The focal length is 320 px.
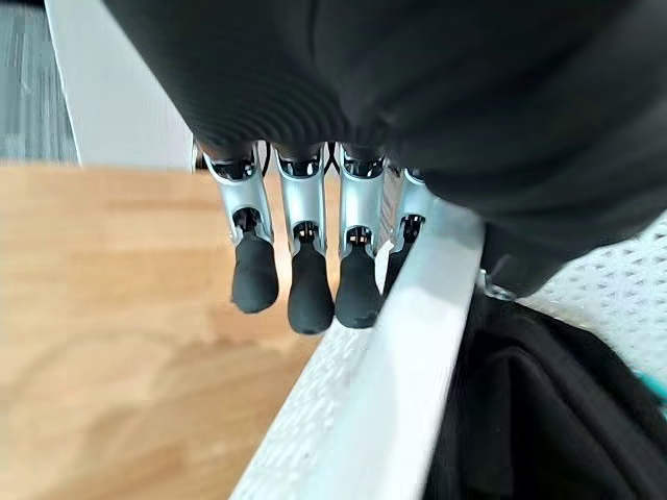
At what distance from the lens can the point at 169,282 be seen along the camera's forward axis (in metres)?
0.267

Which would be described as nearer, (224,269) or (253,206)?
(253,206)

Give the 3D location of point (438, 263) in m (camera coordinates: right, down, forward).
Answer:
(0.023, -0.002, 0.078)

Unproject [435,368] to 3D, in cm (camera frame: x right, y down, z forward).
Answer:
(1.9, 2.0, 6.6)

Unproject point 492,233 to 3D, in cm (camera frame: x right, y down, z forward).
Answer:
(3.8, -0.9, 8.2)

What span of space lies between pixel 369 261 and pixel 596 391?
0.108 meters

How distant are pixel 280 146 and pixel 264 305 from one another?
5.3 cm

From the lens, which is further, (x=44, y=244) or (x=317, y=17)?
(x=44, y=244)

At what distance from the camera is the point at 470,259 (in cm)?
7.9

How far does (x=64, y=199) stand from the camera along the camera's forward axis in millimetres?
254

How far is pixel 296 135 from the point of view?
0.080 metres

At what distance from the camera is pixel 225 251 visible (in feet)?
0.968

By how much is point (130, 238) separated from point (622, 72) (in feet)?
1.003

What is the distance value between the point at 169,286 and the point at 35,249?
9.2 centimetres

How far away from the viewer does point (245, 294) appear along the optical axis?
10.8cm

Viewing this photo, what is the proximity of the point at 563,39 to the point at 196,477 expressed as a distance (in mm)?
292

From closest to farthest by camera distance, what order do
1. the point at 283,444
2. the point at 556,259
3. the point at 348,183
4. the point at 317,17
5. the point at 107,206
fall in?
the point at 317,17
the point at 556,259
the point at 348,183
the point at 283,444
the point at 107,206

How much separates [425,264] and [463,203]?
0.053 feet

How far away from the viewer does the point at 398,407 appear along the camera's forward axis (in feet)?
0.203

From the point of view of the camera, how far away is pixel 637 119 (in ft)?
0.165

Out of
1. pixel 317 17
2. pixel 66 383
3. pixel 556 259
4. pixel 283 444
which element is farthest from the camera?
pixel 66 383

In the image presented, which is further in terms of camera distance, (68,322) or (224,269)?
(224,269)

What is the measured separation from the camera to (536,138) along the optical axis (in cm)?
5.5
